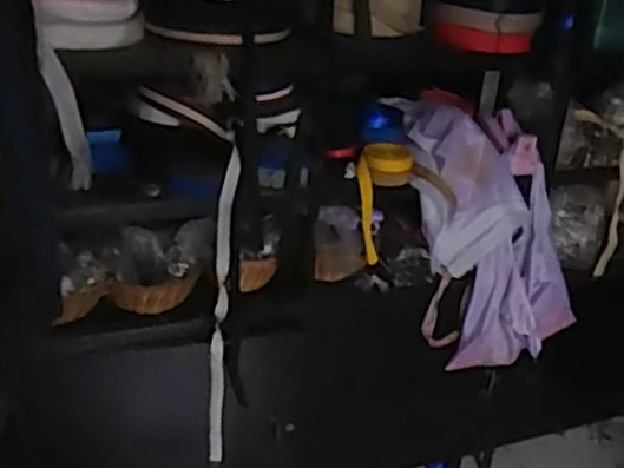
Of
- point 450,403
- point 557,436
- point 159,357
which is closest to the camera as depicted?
point 159,357

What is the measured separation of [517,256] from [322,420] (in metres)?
0.58

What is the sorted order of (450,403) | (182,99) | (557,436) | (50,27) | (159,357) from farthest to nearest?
1. (557,436)
2. (450,403)
3. (159,357)
4. (182,99)
5. (50,27)

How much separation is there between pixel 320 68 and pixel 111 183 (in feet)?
1.40

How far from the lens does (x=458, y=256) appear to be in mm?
1638

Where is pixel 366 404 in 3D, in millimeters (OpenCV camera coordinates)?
(127, 400, 1777)

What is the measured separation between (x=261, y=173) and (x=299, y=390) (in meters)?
0.52

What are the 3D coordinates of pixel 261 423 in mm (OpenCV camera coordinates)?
(-109, 414, 1676)

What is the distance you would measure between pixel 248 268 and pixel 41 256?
0.38 meters

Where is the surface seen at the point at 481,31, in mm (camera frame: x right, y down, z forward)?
(330, -393, 1474)

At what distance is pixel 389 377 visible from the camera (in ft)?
5.78

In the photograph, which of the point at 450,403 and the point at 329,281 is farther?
the point at 450,403

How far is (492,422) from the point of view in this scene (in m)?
2.00

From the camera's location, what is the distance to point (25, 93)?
4.038 ft

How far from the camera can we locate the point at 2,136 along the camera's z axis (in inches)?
48.93

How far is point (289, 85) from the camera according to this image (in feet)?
4.64

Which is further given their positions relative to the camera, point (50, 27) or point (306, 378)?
point (306, 378)

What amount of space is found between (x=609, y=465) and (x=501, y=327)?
2.393ft

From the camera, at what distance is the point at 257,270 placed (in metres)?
1.54

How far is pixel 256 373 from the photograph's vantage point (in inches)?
63.02

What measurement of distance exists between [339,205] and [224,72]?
0.37m

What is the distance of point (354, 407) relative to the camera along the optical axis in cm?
176.9

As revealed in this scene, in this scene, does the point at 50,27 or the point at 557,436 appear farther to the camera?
the point at 557,436
